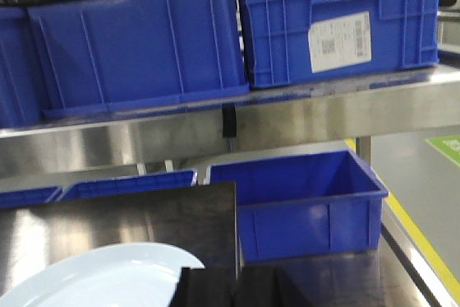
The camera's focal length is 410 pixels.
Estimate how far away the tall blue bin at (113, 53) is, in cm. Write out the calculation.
Real size ≈ 33.1 cm
Endpoints: (42, 61), (238, 39)
Apparent size = √((238 − 42)² + (61 − 39)²) = 197 px
Distance = focal length × real size ÷ apparent size = 410 × 33.1 ÷ 197 = 68.9 cm
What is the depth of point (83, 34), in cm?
67.4
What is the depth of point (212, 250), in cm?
41.5
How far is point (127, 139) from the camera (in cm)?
53.7
